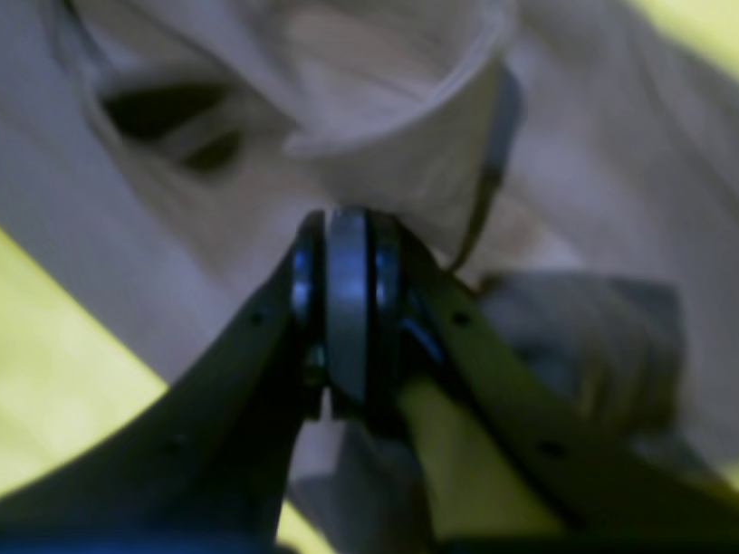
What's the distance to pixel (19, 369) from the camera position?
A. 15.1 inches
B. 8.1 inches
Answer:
B.
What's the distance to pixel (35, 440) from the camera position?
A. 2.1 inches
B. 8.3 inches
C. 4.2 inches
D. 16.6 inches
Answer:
B.
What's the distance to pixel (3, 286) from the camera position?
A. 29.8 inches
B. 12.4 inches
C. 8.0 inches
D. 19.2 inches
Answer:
C.
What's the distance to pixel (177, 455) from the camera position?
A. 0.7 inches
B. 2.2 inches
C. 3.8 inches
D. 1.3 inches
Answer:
B.
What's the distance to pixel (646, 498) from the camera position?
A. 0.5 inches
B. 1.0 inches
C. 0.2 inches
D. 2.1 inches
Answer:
D.
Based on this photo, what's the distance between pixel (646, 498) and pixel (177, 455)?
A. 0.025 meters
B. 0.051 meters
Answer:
B.
